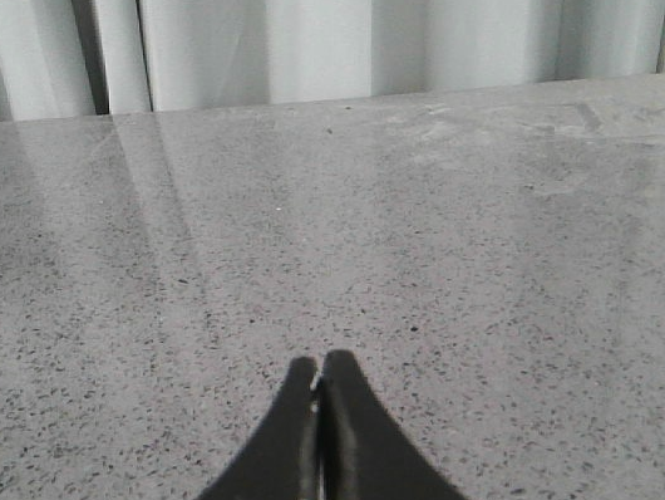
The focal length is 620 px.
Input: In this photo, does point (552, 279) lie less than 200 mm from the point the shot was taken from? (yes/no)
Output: no
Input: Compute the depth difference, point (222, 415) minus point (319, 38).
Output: -396 mm
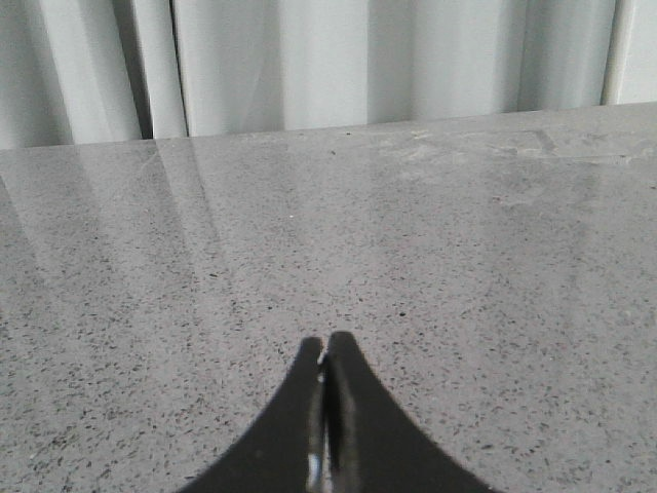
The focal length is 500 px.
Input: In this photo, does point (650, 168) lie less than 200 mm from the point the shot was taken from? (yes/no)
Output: no
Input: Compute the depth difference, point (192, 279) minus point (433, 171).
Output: -154 mm
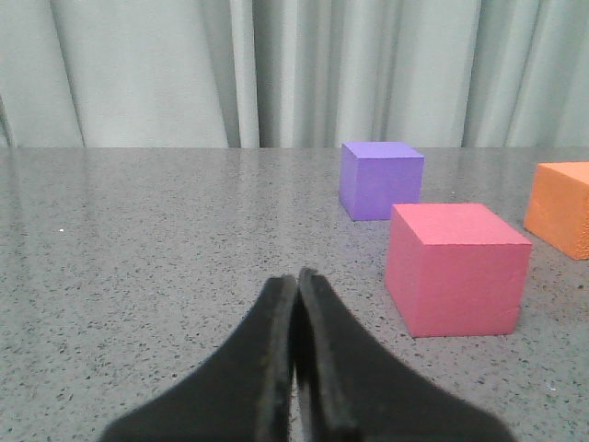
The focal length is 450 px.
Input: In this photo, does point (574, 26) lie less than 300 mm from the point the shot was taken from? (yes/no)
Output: no
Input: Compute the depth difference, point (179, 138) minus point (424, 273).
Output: 399 mm
